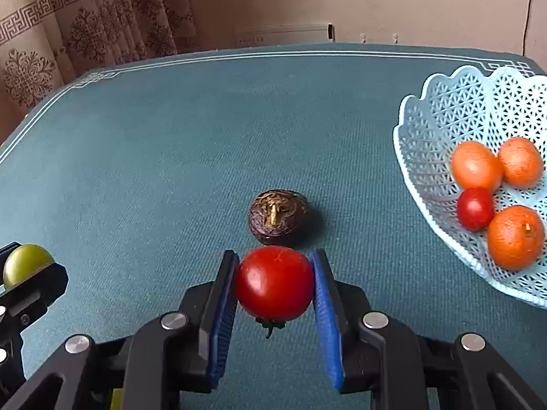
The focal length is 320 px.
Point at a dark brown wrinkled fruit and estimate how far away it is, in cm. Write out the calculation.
Position in the image: (278, 212)
Endpoints: (248, 216), (307, 218)
Apparent size = sqrt((307 - 248)^2 + (218 - 216)^2) = 59 px
Physical size: about 3.7 cm
Depth = focal length * physical size / apparent size = 320 * 3.7 / 59 = 20.1 cm
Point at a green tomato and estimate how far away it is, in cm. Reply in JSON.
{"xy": [27, 260], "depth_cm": 12.7}
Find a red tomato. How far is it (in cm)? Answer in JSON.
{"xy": [475, 208], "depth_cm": 17.2}
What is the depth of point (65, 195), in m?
0.271
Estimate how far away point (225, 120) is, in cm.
32.1
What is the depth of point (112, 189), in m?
0.269
